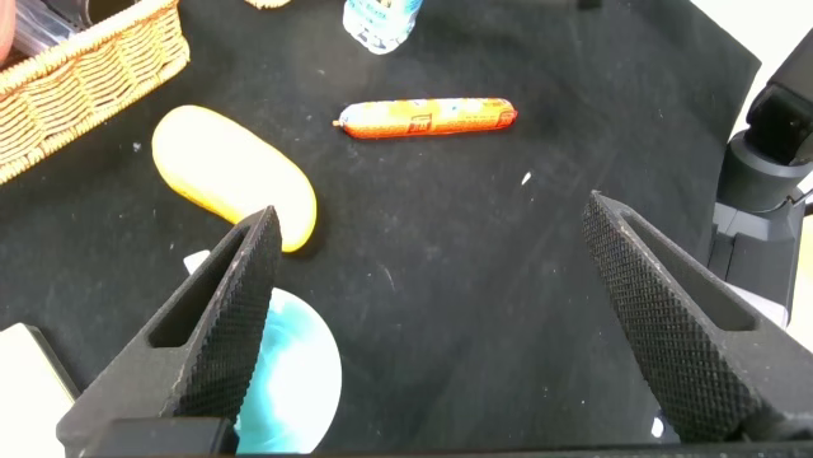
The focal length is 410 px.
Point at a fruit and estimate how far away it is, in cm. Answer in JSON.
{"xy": [235, 177], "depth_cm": 25.4}
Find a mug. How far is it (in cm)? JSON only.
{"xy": [292, 381], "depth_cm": 24.9}
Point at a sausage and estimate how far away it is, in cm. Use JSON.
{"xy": [426, 120], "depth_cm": 34.3}
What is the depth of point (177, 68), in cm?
30.8
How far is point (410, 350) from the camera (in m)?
0.286
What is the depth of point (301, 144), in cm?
32.0
